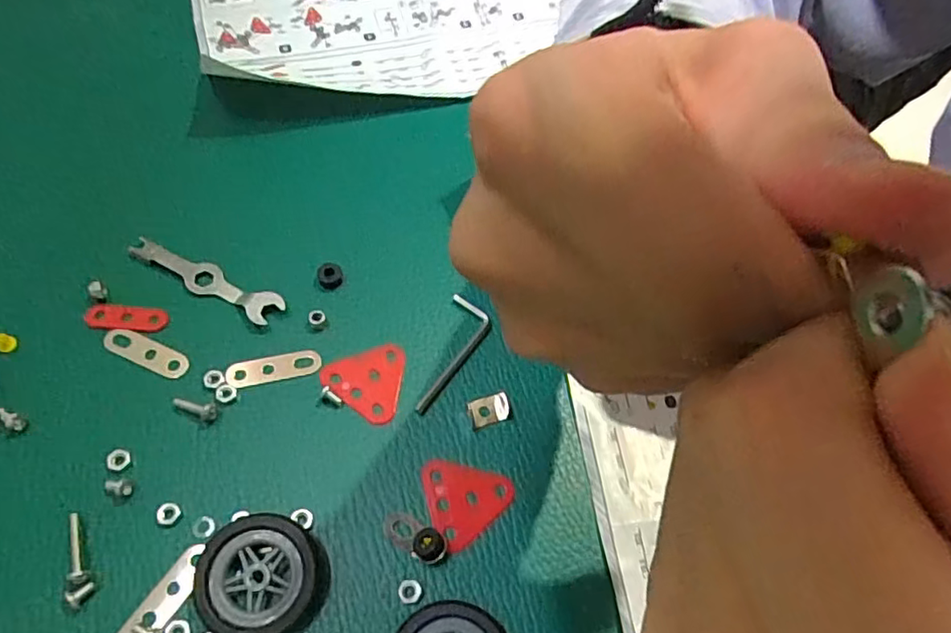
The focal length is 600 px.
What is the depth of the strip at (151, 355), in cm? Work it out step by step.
Endpoints: (106, 334), (187, 372)
Real span ≈ 3.3 cm
Apparent span = sqrt((187 - 106)^2 + (372 - 334)^2) = 89 px
Depth = focal length * real span / apparent span = 600 * 3.3 / 89 = 22.2 cm
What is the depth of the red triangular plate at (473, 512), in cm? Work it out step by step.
Endpoints: (452, 461), (452, 554)
Real span ≈ 3.1 cm
Apparent span = 554 - 461 = 93 px
Depth = focal length * real span / apparent span = 600 * 3.1 / 93 = 20.0 cm
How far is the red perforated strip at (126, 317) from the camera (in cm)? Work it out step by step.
Endpoints: (84, 315), (169, 322)
Real span ≈ 3.2 cm
Apparent span = sqrt((169 - 84)^2 + (322 - 315)^2) = 85 px
Depth = focal length * real span / apparent span = 600 * 3.2 / 85 = 22.6 cm
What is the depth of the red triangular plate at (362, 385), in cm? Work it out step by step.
Endpoints: (318, 376), (404, 376)
Real span ≈ 3.1 cm
Apparent span = 404 - 318 = 86 px
Depth = focal length * real span / apparent span = 600 * 3.1 / 86 = 21.6 cm
